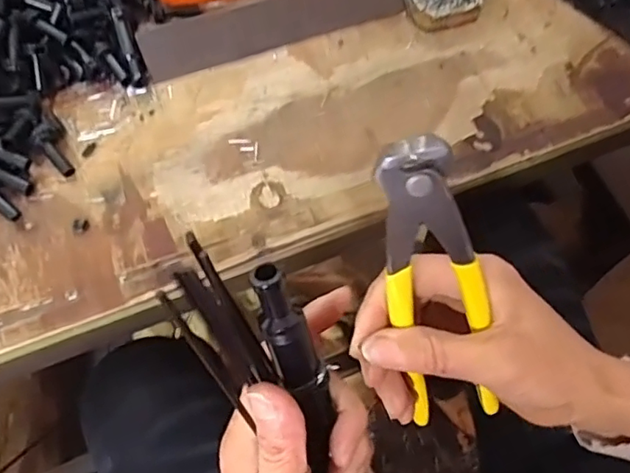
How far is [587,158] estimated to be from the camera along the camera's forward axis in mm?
979

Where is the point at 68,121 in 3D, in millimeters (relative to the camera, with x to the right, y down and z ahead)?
(-189, -89, 452)

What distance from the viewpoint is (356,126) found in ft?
1.453

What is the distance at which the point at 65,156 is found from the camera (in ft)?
1.432

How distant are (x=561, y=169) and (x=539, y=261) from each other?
669mm

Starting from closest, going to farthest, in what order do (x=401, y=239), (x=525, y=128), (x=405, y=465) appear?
(x=401, y=239), (x=525, y=128), (x=405, y=465)

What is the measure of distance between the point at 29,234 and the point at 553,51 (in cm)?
42.1

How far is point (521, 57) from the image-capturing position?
454mm

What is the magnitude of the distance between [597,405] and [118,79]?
40.5 cm

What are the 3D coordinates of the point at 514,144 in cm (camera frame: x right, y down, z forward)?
(15.2, -7.0, 42.3)

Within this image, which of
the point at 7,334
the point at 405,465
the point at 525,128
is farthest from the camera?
the point at 405,465

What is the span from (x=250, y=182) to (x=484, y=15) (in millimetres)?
248

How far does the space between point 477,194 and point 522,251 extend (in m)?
0.059

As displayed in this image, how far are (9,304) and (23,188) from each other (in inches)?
3.31

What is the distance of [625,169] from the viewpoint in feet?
3.020

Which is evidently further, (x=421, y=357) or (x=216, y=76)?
(x=216, y=76)

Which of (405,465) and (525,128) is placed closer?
(525,128)

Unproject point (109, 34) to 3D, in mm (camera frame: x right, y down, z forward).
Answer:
(-163, -161, 464)

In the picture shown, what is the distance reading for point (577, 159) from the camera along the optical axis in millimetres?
998

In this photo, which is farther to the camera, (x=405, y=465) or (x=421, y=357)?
(x=405, y=465)

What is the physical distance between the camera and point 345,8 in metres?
0.482

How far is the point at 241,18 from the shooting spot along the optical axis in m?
0.488

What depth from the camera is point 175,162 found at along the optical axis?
1.424 ft
